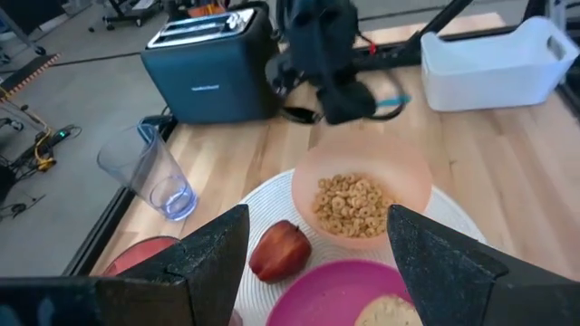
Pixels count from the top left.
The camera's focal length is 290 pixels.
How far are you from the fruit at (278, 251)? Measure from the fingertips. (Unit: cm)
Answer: 24.2 centimeters.
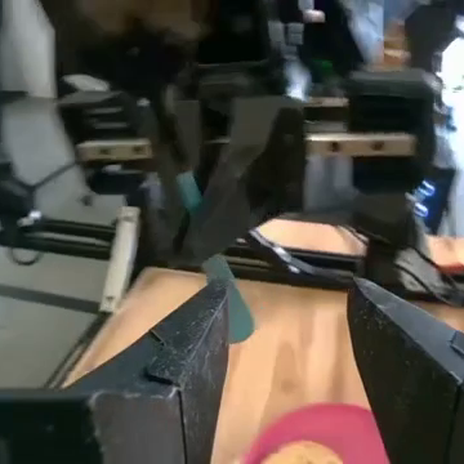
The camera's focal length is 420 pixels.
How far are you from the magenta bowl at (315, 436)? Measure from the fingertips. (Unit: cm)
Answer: 35.1 centimeters.
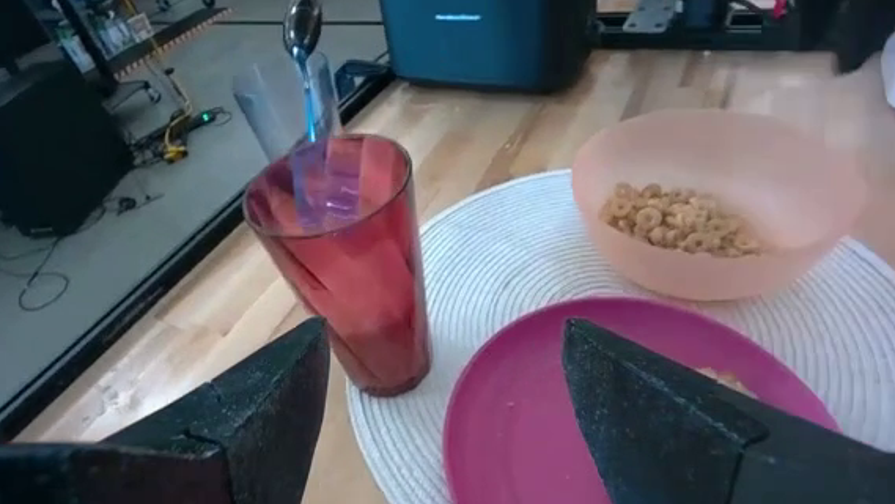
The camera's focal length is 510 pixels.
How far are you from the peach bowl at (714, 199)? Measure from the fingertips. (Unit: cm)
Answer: 38.6 centimeters.
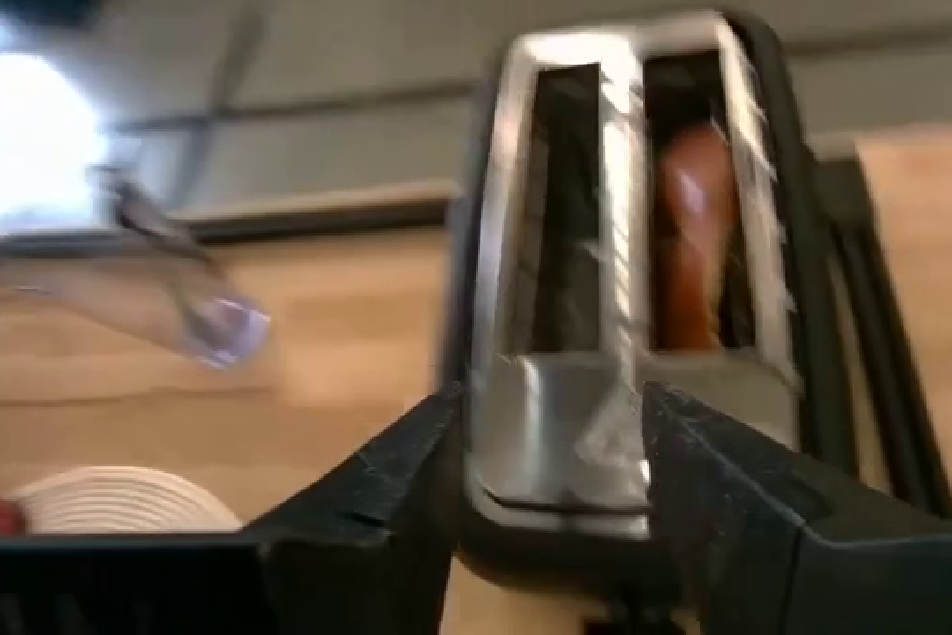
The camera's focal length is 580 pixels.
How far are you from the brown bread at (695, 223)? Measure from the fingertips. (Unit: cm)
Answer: 11.1 centimeters.
